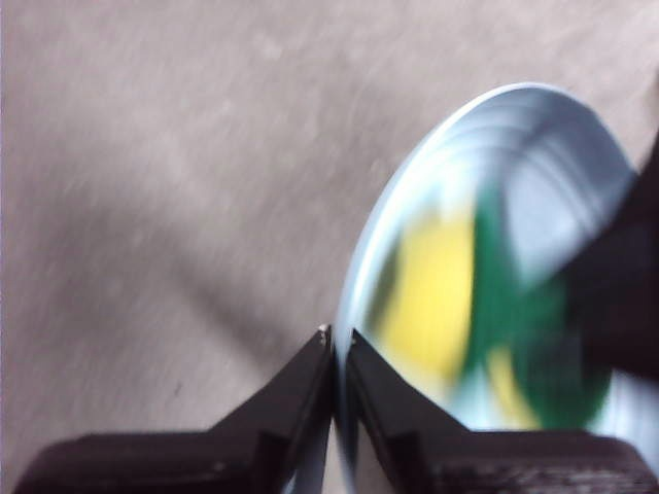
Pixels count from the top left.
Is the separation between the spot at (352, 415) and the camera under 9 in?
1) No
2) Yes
2
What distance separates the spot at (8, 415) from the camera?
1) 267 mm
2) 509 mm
1
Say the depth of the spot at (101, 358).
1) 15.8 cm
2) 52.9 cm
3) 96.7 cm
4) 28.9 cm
4
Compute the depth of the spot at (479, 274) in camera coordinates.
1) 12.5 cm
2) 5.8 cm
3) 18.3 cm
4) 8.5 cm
3
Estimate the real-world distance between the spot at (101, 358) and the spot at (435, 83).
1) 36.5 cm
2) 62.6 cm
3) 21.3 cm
1
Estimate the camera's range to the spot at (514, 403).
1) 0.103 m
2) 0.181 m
2
